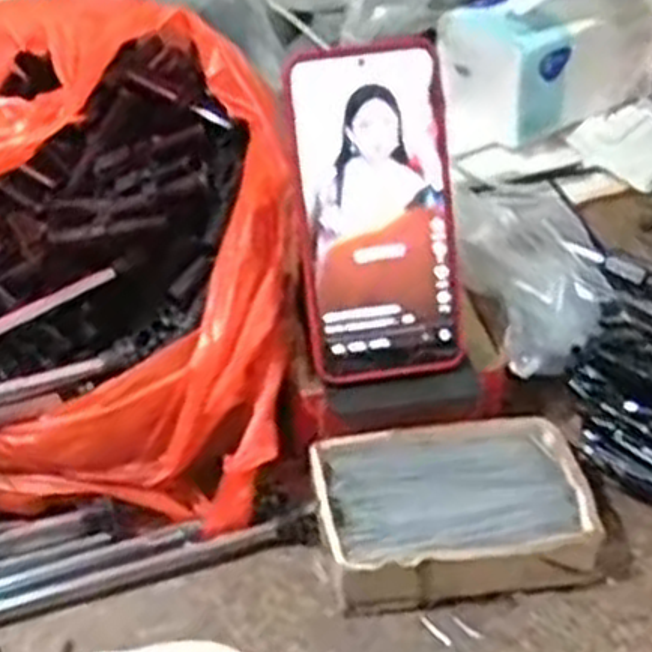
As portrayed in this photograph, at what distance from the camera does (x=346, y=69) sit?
0.548 meters

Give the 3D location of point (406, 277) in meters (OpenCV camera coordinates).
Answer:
(0.041, -0.025, 0.565)

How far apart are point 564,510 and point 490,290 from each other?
135 millimetres

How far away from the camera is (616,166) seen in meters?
0.833

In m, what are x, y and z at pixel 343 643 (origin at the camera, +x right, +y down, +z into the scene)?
(0.008, 0.150, 0.509)

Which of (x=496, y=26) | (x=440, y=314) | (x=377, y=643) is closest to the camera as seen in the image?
(x=377, y=643)

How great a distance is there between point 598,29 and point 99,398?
492 millimetres

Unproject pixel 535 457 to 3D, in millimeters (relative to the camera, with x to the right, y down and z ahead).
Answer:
(109, 69, 570)

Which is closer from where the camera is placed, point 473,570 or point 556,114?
point 473,570

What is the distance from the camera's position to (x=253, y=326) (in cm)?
54.8

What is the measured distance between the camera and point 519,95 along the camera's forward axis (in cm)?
80.5

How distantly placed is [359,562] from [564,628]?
103mm

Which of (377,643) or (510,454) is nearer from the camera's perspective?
(377,643)

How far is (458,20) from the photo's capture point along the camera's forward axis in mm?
810

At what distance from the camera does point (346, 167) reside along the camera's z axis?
1.815ft

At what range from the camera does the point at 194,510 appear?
0.563 meters

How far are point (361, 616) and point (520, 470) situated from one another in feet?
0.381

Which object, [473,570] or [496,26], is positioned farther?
[496,26]

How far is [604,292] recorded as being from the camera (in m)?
0.633

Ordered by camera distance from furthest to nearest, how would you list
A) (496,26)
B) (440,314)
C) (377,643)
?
1. (496,26)
2. (440,314)
3. (377,643)

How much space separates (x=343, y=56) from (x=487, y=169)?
29.7 centimetres

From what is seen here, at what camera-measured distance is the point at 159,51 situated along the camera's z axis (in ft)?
2.273

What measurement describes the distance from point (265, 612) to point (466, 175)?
1.295 feet
